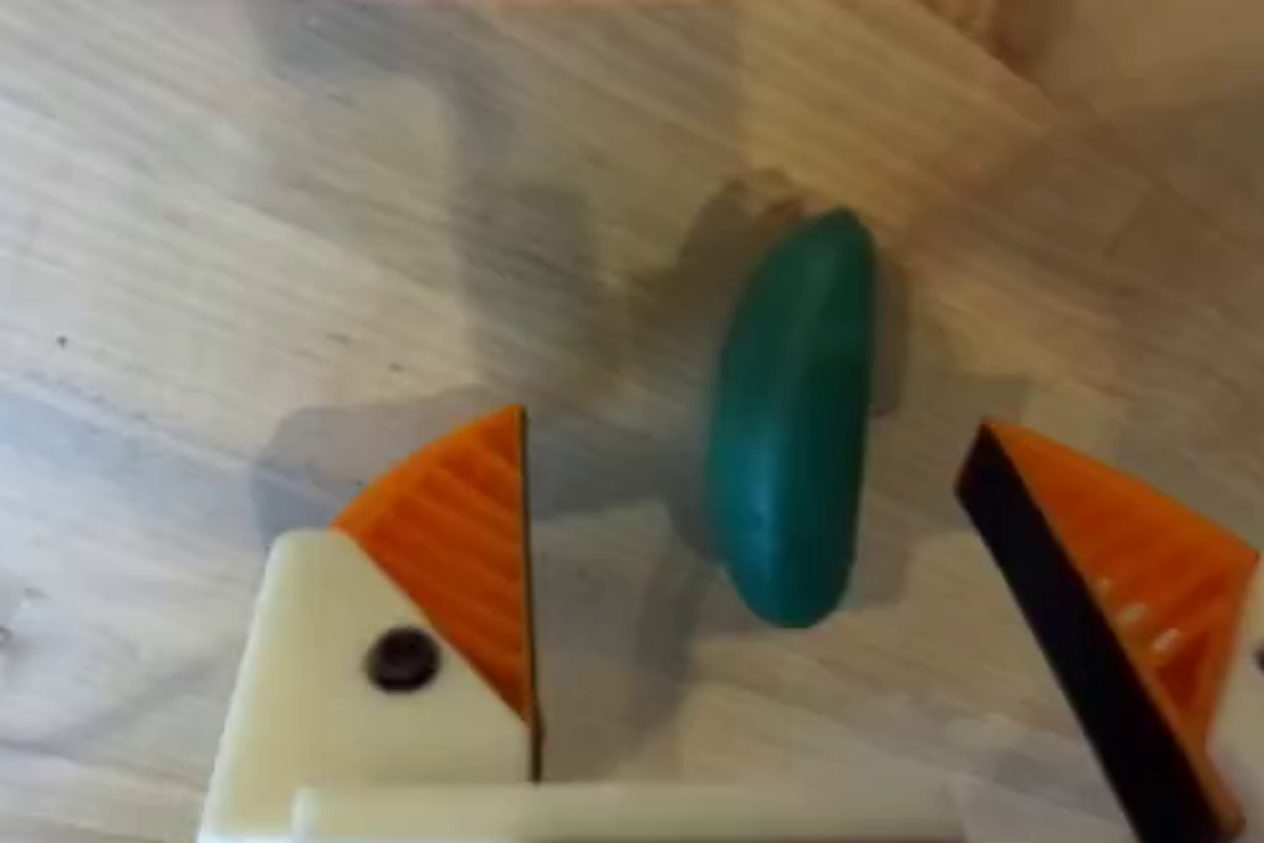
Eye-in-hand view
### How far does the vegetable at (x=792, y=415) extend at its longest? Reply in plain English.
Estimated 8.2 centimetres.

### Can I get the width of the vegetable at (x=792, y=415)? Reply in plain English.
Somewhere near 3.1 centimetres.

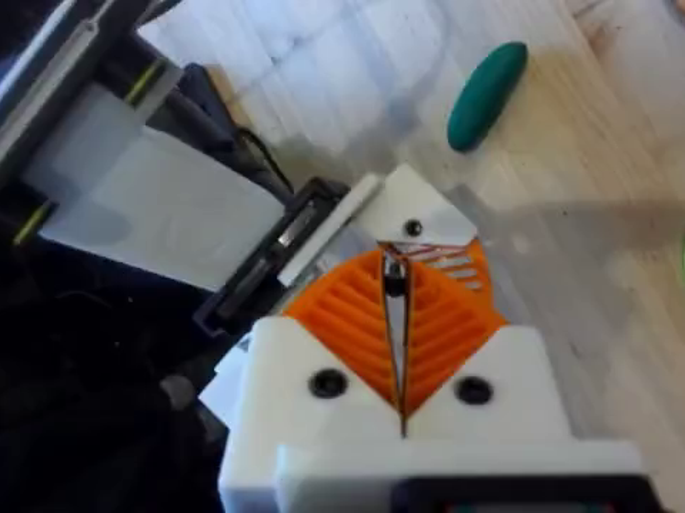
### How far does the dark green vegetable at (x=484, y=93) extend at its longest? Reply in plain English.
Estimated 8.9 centimetres.

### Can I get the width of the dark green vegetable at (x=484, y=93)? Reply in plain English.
Somewhere near 3.5 centimetres.

